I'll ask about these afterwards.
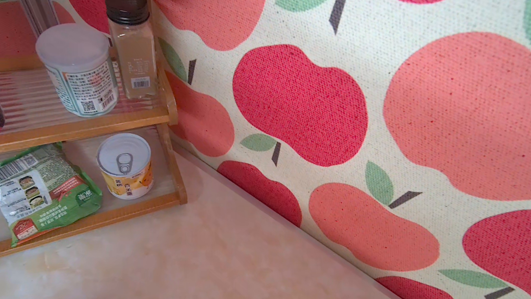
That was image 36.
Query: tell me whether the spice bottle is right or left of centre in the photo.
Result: left
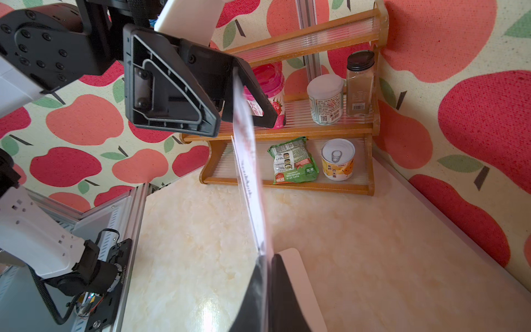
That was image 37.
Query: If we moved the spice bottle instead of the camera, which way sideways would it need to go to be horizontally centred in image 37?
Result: left
